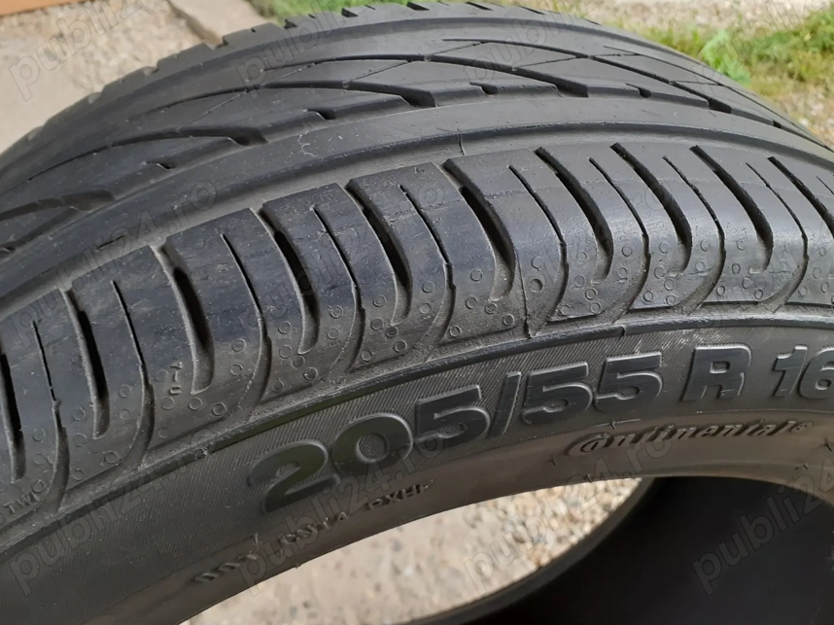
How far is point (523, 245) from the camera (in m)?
0.193
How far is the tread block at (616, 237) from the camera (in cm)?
20.6
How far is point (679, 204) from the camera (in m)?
0.205
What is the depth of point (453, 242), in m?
0.190
